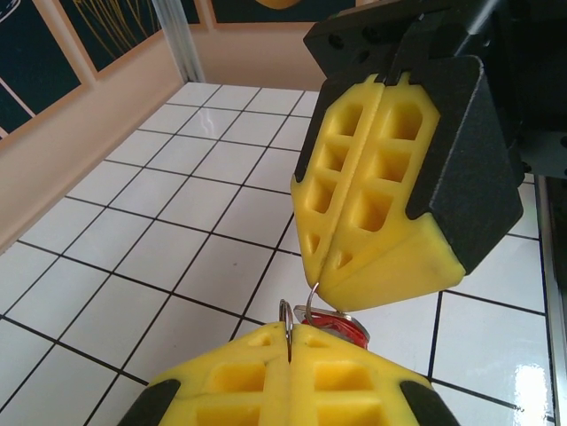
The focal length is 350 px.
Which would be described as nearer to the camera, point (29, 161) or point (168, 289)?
point (168, 289)

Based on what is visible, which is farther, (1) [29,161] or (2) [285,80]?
(2) [285,80]

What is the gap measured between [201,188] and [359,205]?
48.8cm

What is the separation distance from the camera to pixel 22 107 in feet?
1.81

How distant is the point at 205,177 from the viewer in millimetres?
577

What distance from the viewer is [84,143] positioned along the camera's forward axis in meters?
0.66

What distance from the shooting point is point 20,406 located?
364mm

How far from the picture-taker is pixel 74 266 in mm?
485

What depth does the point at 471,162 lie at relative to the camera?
0.277 ft

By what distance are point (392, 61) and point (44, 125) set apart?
0.66 metres

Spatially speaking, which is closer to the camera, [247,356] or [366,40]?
[247,356]

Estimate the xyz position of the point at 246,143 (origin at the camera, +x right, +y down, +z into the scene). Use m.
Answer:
(-0.063, -0.128, 0.626)

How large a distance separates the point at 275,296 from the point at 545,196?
0.37m

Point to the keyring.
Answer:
(287, 311)

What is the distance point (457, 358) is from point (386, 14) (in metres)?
0.33

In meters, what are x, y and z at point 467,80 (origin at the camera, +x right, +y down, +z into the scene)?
(0.042, -0.031, 0.079)

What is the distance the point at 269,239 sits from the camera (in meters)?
0.47

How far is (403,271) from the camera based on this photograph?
93 mm
